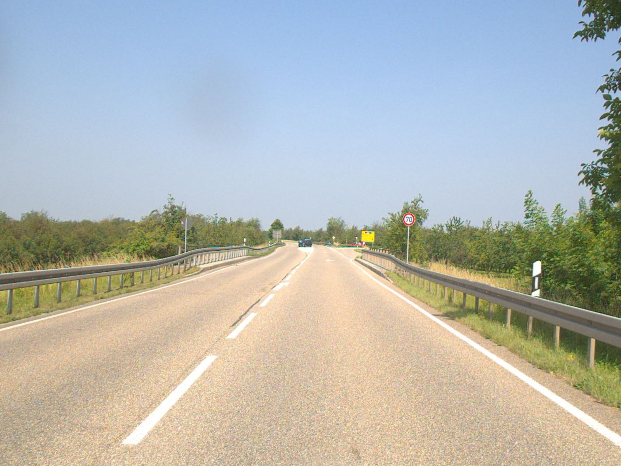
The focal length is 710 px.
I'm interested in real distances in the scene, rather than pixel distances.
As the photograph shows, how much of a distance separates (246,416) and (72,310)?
10.1 m

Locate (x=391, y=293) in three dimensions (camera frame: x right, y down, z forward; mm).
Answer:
(2533, 1809, 21994)

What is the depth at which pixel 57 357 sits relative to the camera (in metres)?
9.20

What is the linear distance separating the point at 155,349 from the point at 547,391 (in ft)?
17.8

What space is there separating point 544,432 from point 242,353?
487 cm

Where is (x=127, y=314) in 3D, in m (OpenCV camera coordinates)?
(-3.73, 1.59, 14.60)

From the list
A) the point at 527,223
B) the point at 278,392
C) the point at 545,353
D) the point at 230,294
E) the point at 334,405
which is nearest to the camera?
the point at 334,405

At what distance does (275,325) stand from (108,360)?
181 inches

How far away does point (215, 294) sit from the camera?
67.8 ft

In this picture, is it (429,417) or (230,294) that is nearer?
(429,417)

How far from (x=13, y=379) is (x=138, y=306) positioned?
8.85 m

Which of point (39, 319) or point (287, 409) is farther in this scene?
point (39, 319)

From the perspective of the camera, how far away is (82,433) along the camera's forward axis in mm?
5619

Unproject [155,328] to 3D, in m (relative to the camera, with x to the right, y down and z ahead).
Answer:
(-2.70, 1.58, 12.46)

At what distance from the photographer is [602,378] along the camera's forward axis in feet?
24.7

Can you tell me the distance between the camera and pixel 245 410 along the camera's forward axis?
6478 mm

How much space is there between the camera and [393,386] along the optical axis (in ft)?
25.1

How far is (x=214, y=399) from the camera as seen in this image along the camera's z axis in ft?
22.8

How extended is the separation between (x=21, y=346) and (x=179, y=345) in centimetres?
217

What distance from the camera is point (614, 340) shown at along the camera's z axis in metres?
7.97

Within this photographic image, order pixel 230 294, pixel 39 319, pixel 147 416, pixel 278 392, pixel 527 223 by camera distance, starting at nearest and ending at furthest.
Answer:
pixel 147 416
pixel 278 392
pixel 39 319
pixel 230 294
pixel 527 223

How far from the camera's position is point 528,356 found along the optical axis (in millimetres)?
9638

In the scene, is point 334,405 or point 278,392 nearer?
point 334,405
